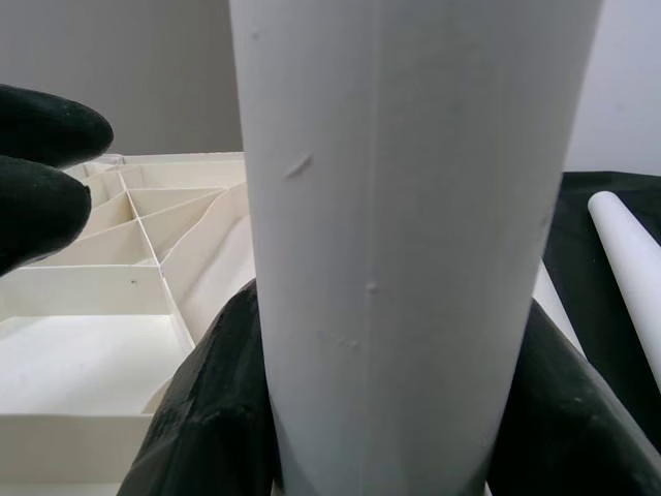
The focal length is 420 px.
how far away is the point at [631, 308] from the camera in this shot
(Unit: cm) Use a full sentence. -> Looking through the camera, the point at [631, 308] is about 26.3 centimetres away.
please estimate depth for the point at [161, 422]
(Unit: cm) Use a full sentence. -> The point at [161, 422] has a depth from the camera of 5.7 centimetres.
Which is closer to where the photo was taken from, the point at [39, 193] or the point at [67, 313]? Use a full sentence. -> In this photo, of the point at [39, 193] and the point at [67, 313], the one closer to the camera is the point at [39, 193].
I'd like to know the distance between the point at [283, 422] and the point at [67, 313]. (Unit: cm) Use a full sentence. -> The point at [67, 313] lies at a distance from the point at [283, 422] of about 29.0 centimetres.
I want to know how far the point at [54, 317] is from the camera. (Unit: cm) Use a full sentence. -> The point at [54, 317] is at a depth of 29.0 centimetres.
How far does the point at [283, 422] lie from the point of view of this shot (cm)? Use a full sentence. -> The depth at the point at [283, 422] is 6.0 centimetres.
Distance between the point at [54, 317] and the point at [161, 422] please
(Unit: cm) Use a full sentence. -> The estimated distance from the point at [161, 422] to the point at [54, 317] is 28.8 centimetres.
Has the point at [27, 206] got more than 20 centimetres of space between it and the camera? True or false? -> False
